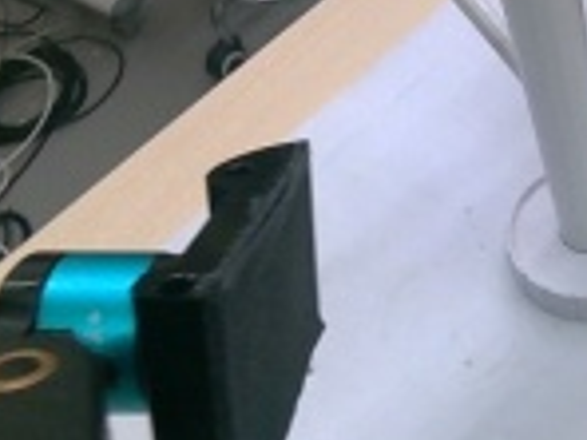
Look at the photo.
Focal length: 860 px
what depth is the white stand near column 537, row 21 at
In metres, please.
Approximately 0.204 metres.
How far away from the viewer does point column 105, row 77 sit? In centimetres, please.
About 147.1 centimetres.
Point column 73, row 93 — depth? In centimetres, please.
Roughly 149.0 centimetres from the viewpoint.
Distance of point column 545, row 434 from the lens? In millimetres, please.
265 millimetres from the camera.
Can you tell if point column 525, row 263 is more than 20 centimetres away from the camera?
yes
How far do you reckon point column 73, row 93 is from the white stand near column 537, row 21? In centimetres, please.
135.8 centimetres
